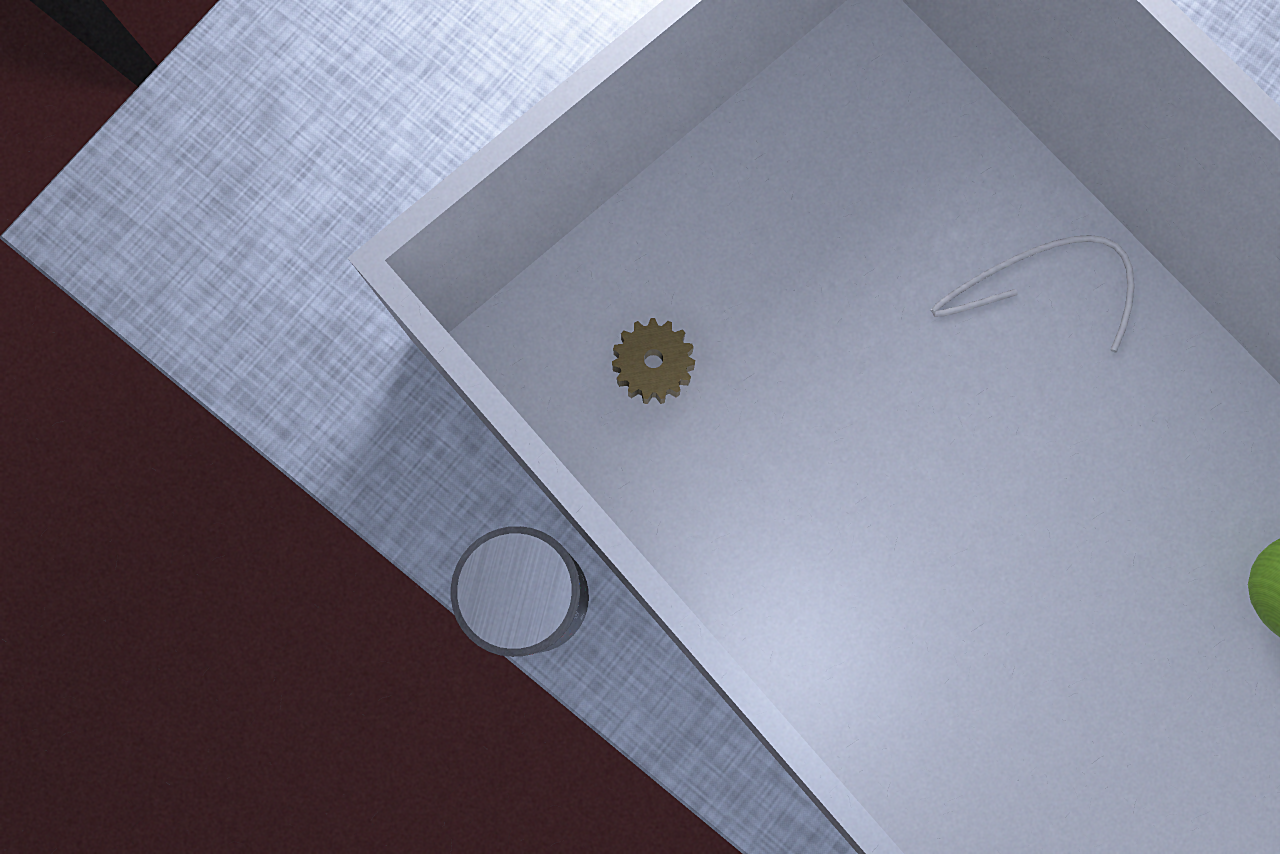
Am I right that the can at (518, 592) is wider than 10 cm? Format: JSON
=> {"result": false}
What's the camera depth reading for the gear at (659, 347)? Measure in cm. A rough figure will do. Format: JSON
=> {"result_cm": 74}
